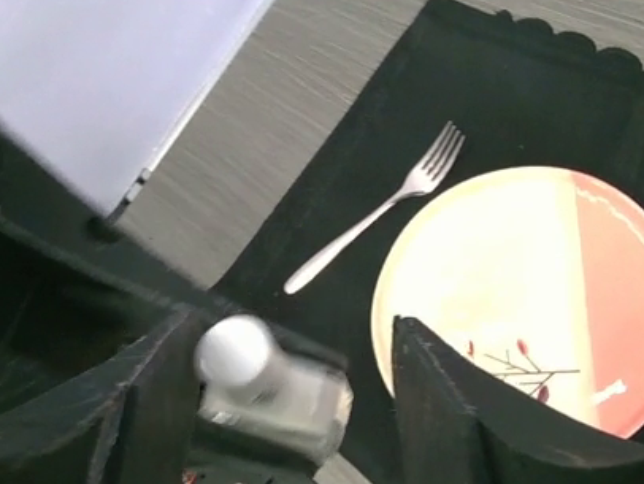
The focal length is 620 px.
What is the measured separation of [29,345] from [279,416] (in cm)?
7.3

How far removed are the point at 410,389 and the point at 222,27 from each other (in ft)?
2.156

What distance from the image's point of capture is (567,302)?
0.415m

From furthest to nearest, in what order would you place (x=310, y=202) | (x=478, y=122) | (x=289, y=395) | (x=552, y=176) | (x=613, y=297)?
(x=310, y=202) → (x=478, y=122) → (x=552, y=176) → (x=613, y=297) → (x=289, y=395)

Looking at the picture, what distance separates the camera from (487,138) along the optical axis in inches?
19.14

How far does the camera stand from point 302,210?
21.56 inches

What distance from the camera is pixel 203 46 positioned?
0.712 metres

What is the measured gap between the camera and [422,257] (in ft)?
1.546

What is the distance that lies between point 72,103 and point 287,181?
26.0cm

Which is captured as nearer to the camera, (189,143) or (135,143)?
(189,143)

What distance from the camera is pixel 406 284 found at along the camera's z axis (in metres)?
0.470

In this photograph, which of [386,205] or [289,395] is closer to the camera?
[289,395]

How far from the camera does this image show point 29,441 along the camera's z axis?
7.1cm

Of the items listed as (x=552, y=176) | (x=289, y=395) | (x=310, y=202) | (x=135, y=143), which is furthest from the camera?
(x=135, y=143)

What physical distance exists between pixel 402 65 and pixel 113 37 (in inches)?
12.02

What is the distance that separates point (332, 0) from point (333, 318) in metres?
0.324

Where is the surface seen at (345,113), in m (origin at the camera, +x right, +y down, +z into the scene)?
(0.020, -0.116, 0.566)

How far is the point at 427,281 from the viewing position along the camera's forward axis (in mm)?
464

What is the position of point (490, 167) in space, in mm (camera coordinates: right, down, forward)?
(128, -57, 478)

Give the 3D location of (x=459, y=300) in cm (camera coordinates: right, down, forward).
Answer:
(9.8, 4.2, 44.9)

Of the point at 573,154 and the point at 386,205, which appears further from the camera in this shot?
the point at 386,205

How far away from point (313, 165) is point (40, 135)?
11.93 inches

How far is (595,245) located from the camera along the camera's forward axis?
41.7cm
